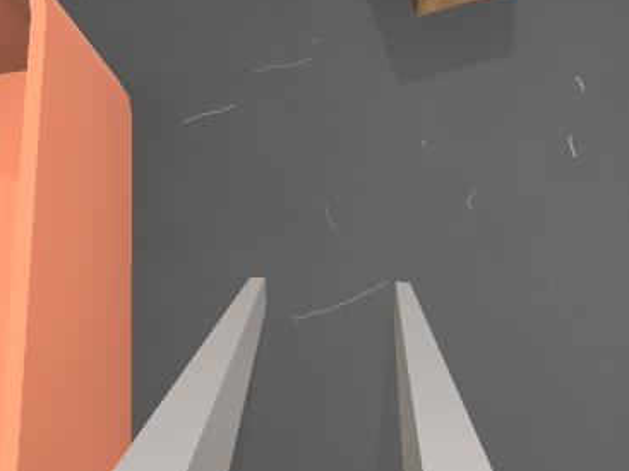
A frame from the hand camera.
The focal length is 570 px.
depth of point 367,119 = 21 cm
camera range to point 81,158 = 18 cm
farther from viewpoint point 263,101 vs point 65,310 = Point 263,101
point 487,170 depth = 20 cm
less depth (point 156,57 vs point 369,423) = Point 369,423
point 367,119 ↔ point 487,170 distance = 5 cm
